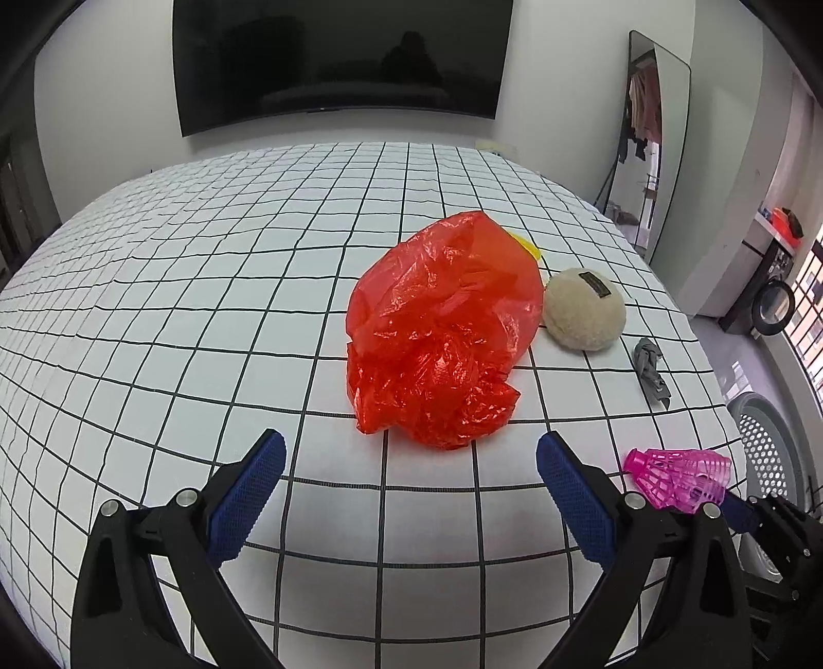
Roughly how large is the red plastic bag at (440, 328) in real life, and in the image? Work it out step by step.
Physical size ≈ 9.9 cm
Endpoints: (419, 441), (463, 212)
Size in the image = √((463 − 419)² + (441 − 212)²) = 233 px
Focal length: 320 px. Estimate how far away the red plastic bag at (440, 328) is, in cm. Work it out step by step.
Depth = focal length × physical size / size in the image = 320 × 9.9 / 233 = 13.6 cm
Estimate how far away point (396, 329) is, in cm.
11.9
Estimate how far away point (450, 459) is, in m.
0.153
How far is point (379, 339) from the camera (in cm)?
11.9
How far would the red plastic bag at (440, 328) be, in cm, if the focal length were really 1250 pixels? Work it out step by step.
Depth = focal length × physical size / size in the image = 1250 × 9.9 / 233 = 53.1 cm
